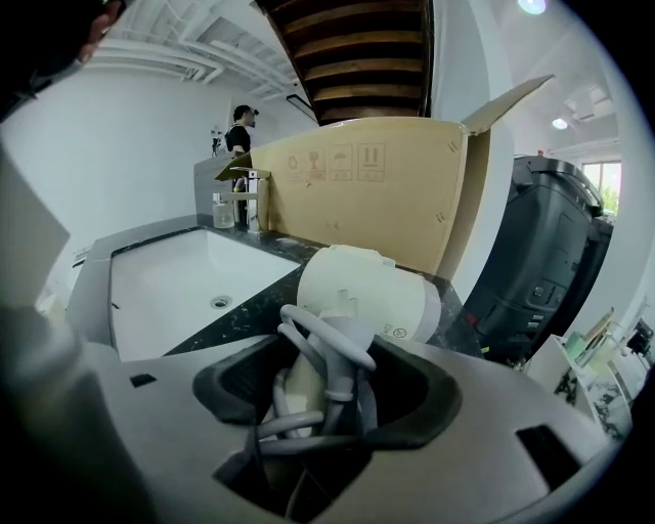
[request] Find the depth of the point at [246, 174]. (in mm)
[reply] 581 millimetres
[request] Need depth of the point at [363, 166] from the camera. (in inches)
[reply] 10.2 inches
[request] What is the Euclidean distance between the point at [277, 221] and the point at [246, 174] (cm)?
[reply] 37.0 centimetres
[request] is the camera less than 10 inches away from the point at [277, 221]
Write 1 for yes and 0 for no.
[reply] 0
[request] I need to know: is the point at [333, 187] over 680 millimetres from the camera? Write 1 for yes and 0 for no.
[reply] 0
